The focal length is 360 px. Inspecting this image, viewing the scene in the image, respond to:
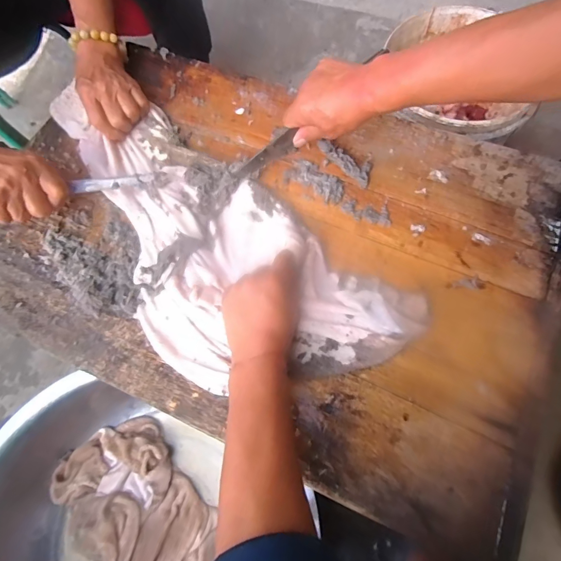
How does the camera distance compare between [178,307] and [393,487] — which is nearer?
[393,487]

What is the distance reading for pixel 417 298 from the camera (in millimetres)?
422

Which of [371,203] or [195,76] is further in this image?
[195,76]

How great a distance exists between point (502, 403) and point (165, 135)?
567 millimetres

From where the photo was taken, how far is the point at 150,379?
0.446 metres

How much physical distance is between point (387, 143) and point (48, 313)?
0.515 meters

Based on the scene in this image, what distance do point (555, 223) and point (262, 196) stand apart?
0.390 meters

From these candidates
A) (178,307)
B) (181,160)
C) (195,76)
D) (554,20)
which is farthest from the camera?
(195,76)

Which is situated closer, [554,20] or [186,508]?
[554,20]

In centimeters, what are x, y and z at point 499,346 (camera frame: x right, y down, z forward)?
(25.2, 7.4, 40.1)

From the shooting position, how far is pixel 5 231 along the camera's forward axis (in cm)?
54.4

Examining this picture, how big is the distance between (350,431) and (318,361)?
0.080m

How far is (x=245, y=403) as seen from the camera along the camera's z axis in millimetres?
341

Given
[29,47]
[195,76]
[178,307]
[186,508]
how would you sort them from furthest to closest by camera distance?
1. [29,47]
2. [186,508]
3. [195,76]
4. [178,307]

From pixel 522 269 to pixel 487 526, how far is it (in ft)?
0.936

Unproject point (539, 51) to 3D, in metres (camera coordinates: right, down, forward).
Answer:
(0.206, -0.183, 0.263)

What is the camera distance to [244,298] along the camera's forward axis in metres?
0.393

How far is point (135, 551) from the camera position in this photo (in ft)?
2.197

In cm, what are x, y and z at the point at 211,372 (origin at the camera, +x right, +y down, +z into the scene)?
(-7.6, 10.3, 43.4)

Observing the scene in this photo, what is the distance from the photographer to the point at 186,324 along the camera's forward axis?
45.5 centimetres

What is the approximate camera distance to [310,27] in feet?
3.675

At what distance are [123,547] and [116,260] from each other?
1.657 ft

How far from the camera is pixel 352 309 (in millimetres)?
435
